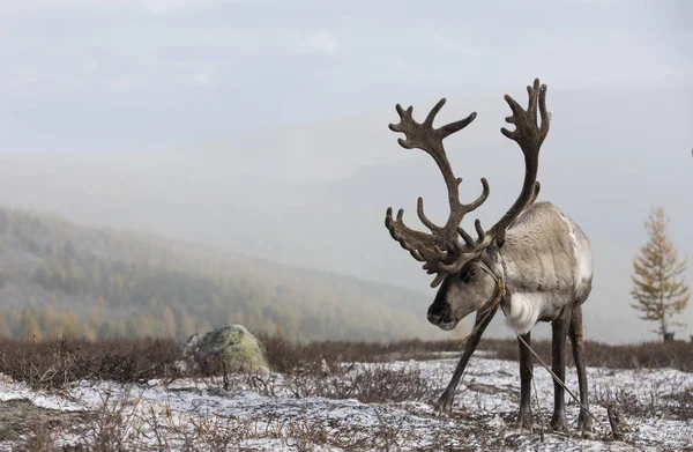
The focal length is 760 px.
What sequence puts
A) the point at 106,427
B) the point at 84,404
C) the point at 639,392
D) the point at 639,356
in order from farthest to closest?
the point at 639,356
the point at 639,392
the point at 84,404
the point at 106,427

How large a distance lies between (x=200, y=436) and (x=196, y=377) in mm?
4904

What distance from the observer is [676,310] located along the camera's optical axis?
3478 centimetres

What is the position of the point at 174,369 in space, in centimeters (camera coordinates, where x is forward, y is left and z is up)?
(886, 200, -167)

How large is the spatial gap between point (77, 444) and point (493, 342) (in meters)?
15.6

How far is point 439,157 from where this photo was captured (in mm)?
6062

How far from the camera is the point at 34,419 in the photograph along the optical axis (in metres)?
5.06

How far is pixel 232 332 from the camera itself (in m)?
11.3

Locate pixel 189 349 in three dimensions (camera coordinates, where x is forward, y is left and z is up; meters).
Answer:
(11.54, 2.38, -1.88)

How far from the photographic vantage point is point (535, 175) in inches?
228

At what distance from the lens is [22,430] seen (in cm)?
478

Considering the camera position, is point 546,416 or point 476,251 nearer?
point 476,251

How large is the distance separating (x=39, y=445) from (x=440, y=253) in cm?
287

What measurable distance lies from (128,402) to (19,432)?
773mm

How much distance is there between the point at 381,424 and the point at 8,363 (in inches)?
142

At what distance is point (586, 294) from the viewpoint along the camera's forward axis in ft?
20.4

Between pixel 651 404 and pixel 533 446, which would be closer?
pixel 533 446

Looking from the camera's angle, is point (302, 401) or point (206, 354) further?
point (206, 354)

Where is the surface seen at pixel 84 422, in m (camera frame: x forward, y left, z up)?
(4.44, 1.53, -1.15)

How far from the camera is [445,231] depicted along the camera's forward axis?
5656mm

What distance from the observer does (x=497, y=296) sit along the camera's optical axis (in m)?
5.48

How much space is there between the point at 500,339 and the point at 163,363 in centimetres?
1350

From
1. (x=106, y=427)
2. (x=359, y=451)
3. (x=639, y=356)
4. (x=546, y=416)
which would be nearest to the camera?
(x=106, y=427)
